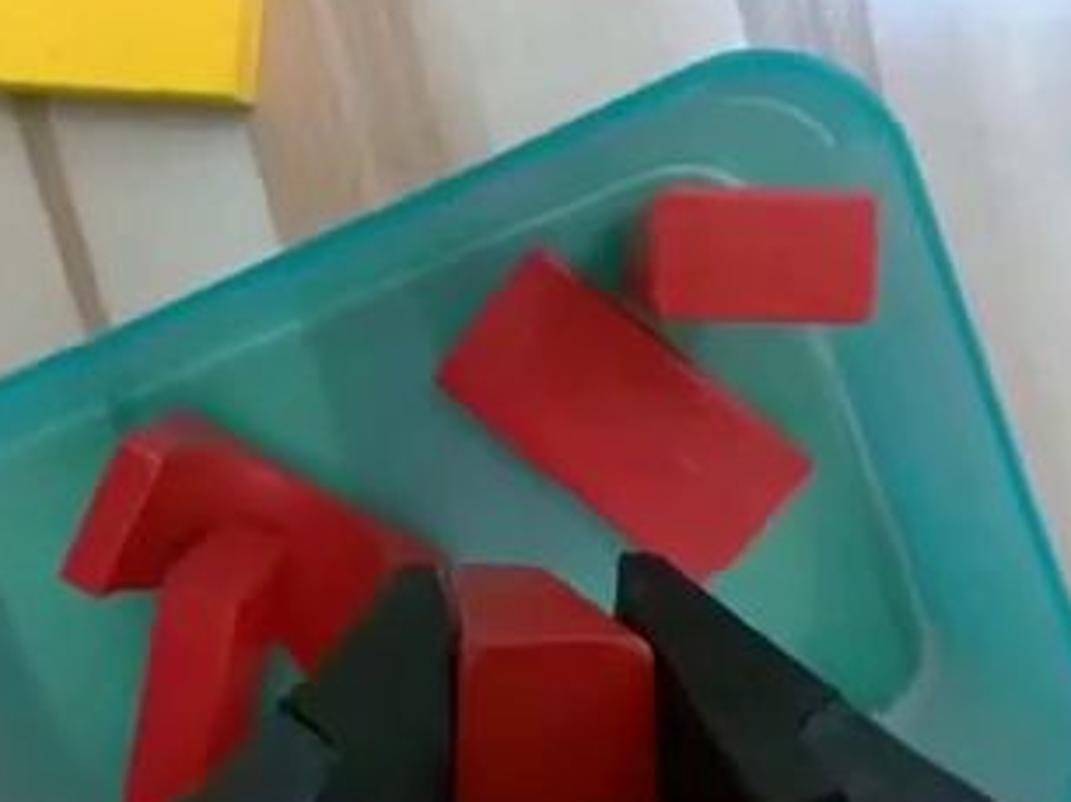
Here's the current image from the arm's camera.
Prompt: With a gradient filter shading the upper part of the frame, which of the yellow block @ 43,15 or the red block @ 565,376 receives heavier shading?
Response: The yellow block

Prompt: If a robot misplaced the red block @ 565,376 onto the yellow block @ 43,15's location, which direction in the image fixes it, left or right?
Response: Right

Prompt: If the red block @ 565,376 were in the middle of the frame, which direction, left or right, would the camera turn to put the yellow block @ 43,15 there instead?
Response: Left

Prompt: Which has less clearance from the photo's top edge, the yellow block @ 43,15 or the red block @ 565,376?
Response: The yellow block

